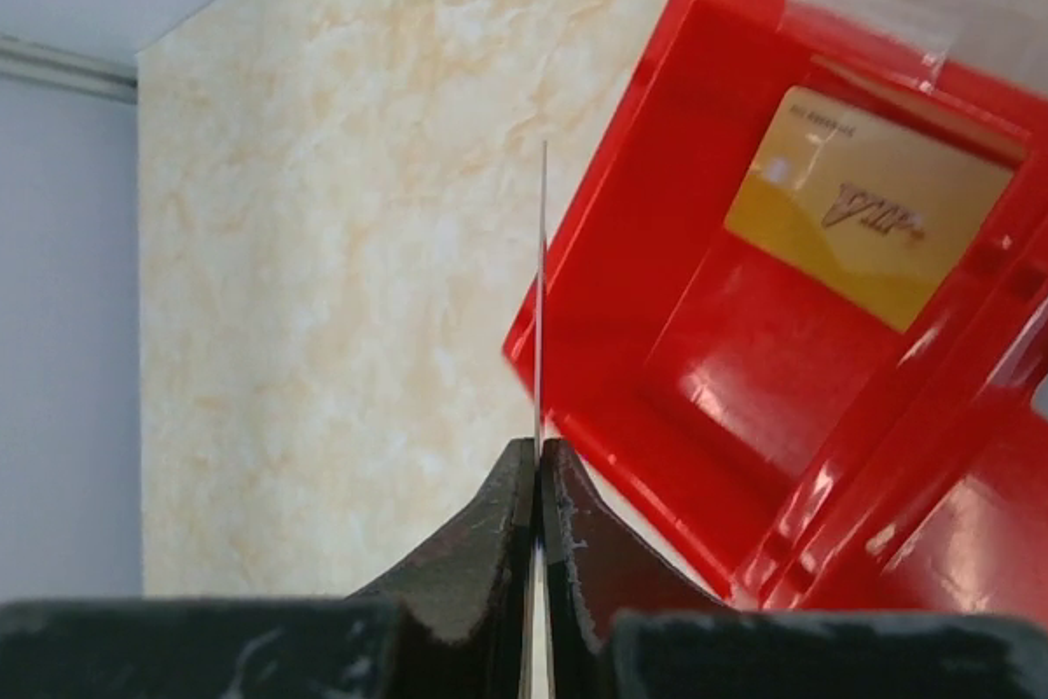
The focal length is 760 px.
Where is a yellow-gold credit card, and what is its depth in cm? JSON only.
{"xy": [867, 201], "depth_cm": 24.8}
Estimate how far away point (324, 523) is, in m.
0.498
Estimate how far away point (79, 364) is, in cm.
73.4
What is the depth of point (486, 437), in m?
0.393
